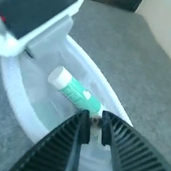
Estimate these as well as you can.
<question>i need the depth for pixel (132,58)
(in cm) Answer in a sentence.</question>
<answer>The camera sees pixel (132,58) at a depth of 46.0 cm.</answer>
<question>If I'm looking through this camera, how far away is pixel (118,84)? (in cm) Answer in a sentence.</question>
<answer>From where the picture was taken, pixel (118,84) is about 37.7 cm away.</answer>
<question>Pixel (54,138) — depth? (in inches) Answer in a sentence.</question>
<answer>From the viewpoint of this photo, pixel (54,138) is 4.0 in away.</answer>
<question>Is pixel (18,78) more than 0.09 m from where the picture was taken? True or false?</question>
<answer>True</answer>
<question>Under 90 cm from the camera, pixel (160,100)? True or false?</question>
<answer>True</answer>
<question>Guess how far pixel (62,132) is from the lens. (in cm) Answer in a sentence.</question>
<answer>From where the picture was taken, pixel (62,132) is about 10.6 cm away.</answer>
